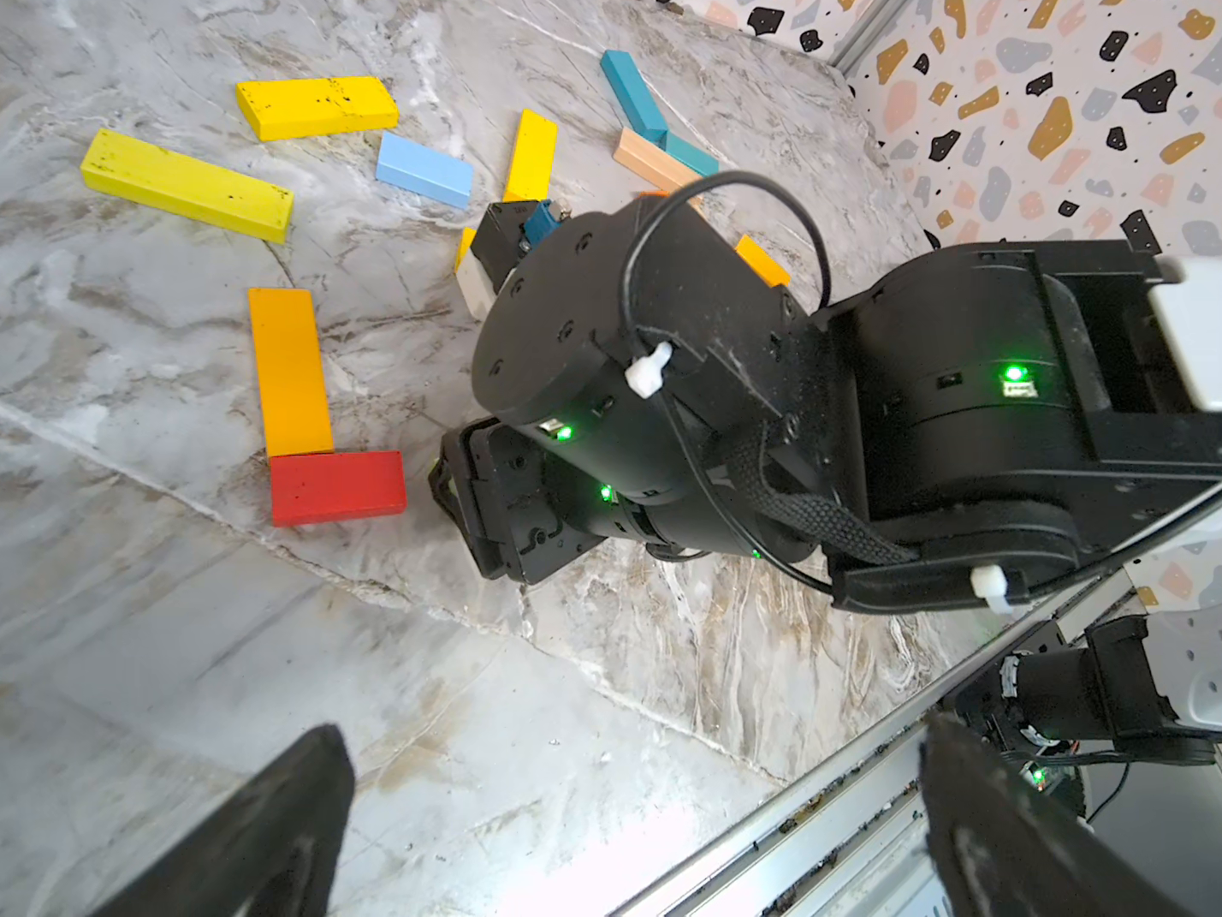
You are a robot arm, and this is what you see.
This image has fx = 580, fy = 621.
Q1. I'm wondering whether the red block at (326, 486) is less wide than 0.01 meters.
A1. no

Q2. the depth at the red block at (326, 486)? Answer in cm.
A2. 28.3 centimeters

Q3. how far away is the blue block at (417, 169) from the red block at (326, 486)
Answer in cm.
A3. 21.0 centimeters

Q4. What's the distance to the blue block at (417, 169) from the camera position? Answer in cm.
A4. 38.1 centimeters

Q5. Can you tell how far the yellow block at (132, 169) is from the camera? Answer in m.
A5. 0.298 meters

